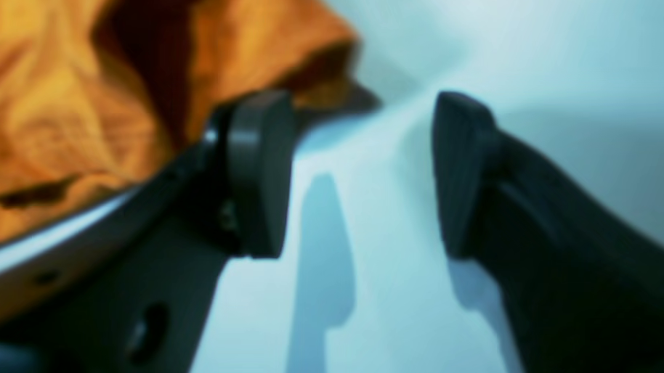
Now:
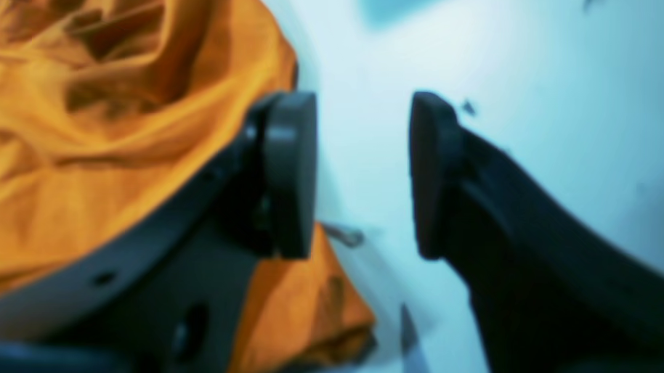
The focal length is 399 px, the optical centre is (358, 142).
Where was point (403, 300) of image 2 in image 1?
hidden
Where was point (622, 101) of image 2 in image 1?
out of view
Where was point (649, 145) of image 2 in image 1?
out of view
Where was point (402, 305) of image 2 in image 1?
hidden
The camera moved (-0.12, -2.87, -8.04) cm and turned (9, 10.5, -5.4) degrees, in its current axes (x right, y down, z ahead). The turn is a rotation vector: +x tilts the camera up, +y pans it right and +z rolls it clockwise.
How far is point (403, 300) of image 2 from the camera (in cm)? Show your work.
Same point in image 1: hidden, so can't triangulate
Depth ≈ 21.1 cm
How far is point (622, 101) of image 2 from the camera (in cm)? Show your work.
Same point in image 1: out of view, so can't triangulate
Depth ≈ 21.1 cm
